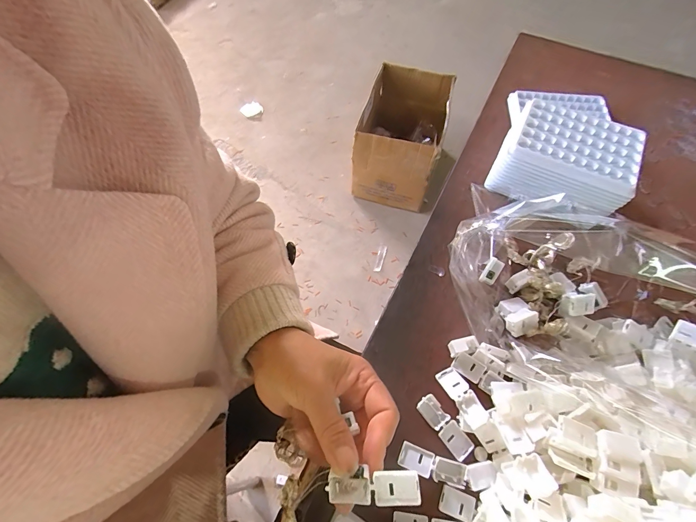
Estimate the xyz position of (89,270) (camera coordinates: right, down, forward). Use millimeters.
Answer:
(-134, 5, 171)

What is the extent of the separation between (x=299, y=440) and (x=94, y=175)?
8.49 inches

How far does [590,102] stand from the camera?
1.511 ft

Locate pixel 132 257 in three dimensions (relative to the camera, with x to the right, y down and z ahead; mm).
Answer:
(-129, -2, 197)

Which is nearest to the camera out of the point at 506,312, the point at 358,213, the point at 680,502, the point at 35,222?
the point at 35,222

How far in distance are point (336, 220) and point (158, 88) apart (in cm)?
104.1

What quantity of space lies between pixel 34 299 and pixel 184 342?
88mm

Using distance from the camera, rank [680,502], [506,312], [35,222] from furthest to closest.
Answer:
1. [506,312]
2. [680,502]
3. [35,222]

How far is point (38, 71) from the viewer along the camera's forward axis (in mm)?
161

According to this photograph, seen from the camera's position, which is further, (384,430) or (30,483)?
(384,430)

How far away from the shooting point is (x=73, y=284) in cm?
16.6

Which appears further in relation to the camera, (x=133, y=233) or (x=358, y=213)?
(x=358, y=213)

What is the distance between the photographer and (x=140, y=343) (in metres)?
0.205

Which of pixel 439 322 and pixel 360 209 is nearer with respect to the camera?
pixel 439 322

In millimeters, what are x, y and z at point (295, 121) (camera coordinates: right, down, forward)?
(-240, -643, 1518)

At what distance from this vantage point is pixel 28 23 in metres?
0.163

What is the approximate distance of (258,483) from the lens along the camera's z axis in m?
0.880

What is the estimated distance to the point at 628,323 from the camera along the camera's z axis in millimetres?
313

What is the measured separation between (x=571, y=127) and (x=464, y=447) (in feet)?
1.150

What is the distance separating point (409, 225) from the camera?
1243 mm

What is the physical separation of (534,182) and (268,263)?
0.301 metres

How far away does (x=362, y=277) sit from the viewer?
3.761ft

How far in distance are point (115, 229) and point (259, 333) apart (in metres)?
0.123
